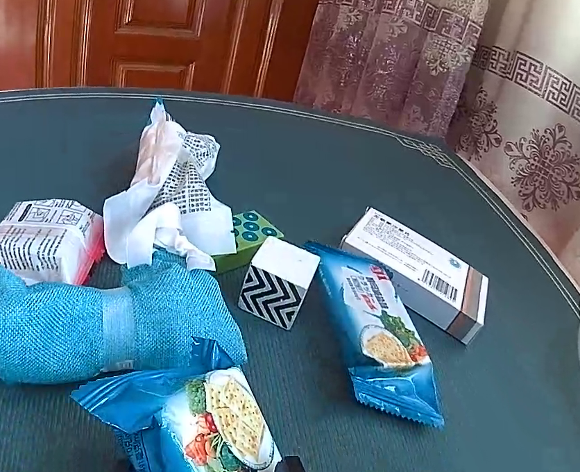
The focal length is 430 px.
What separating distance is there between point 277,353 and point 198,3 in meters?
0.90

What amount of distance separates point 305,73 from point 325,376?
825 millimetres

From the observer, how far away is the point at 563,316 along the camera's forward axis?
0.34 meters

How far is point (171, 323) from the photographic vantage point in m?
0.16

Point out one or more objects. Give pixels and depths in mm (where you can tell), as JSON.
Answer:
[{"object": "zigzag cube", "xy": [275, 286], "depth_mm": 203}, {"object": "white medicine box", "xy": [418, 273], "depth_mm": 260}, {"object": "green dotted cube", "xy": [250, 237]}, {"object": "blue cloth roll", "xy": [98, 325], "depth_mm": 145}, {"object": "white snack packet", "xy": [44, 245], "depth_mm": 177}]

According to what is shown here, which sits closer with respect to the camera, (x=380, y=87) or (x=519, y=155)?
(x=519, y=155)

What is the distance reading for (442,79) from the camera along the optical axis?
1.958 feet

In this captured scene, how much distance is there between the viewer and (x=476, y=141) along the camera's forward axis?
0.62 m

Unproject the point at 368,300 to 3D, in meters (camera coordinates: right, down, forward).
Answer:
(0.041, 0.032, 0.220)

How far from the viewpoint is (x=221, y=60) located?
0.95 metres

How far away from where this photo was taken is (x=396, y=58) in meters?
0.60

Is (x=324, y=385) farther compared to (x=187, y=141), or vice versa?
(x=187, y=141)

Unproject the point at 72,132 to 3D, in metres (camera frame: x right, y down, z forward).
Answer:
(-0.184, -0.103, 0.341)

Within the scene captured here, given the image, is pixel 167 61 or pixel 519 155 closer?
pixel 519 155

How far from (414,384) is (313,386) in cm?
5.0

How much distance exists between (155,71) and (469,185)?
722 mm

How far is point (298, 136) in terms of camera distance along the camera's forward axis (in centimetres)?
45.0

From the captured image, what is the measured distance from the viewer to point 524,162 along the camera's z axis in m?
0.56
